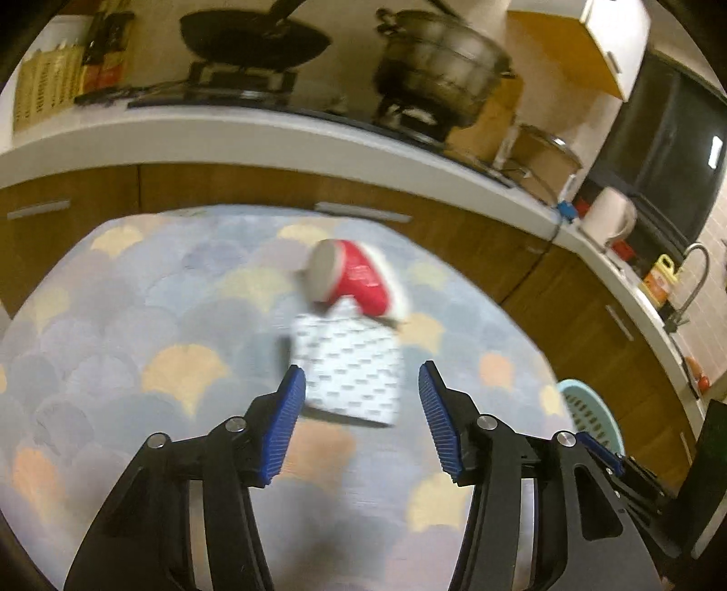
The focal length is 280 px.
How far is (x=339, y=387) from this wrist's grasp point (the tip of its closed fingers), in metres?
0.041

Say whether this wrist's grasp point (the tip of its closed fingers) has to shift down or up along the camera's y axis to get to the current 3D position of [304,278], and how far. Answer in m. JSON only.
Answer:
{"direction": "up", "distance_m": 0.054}

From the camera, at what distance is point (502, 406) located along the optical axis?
223mm

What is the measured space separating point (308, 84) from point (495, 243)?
68.1 centimetres

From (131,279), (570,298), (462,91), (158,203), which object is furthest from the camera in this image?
(570,298)

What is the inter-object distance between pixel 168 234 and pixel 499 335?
362 millimetres

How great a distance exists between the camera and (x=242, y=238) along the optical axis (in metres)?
0.243

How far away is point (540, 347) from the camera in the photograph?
0.821 meters

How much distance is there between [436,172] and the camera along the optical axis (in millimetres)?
348

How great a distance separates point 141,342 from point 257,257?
0.127m

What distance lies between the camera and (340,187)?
33.2cm

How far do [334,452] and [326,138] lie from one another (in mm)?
297

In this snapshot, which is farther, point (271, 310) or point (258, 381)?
point (271, 310)

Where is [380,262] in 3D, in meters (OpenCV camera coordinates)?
(0.016, -0.035, 0.257)

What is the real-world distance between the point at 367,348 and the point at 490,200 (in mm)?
376

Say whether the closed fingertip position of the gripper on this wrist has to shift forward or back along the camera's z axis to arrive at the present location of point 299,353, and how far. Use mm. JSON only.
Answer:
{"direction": "forward", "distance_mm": 38}

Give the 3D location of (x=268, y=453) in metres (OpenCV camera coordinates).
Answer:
(-0.027, 0.043, 0.067)

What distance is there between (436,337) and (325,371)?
0.128 meters

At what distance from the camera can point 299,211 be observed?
317 millimetres

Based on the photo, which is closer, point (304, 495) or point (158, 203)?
point (304, 495)

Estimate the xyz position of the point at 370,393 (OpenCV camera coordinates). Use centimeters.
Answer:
(0.5, 6.0, 17.4)

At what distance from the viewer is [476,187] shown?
0.392 m

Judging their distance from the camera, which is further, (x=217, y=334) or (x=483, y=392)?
(x=483, y=392)

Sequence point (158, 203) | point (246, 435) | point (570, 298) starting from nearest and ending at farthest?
point (246, 435)
point (158, 203)
point (570, 298)

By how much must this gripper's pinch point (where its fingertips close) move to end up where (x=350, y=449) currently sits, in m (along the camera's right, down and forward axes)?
(-0.008, 0.057, 0.025)

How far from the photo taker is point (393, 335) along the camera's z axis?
222mm

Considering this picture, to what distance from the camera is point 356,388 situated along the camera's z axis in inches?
6.71
